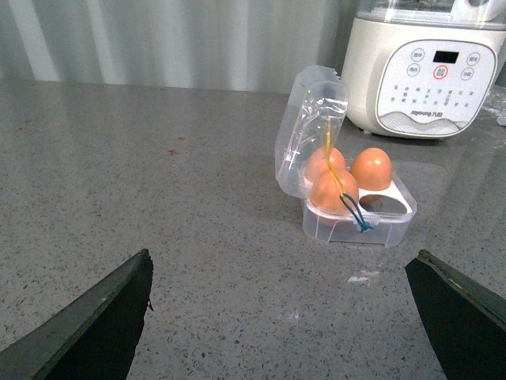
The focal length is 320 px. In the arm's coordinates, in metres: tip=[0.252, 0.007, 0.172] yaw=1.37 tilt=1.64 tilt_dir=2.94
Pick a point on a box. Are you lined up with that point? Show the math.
Box: at (356, 227)
Where the gripper would land if it went straight down: below the image
Gap right in the image ≈ 0.083 m
Gap up in the image ≈ 0.145 m
Image right, in the arm's axes = (cos(yaw), sin(yaw)) = (cos(1.37), sin(1.37)) = (0.199, 0.980)
Image up, in the arm's axes = (-sin(yaw), cos(yaw)) = (-0.980, 0.199)
Move = gap right * image right + gap up * image up = 0.083 * (0.199, 0.980) + 0.145 * (-0.980, 0.199) = (-0.126, 0.110) m
Target = tip + move = (0.252, 0.007) + (-0.126, 0.110) = (0.126, 0.117) m
Length of the move = sqrt((-0.126)^2 + 0.110^2) = 0.167 m
Lined up (within 0.02 m)? 0.167 >= 0.02, so no
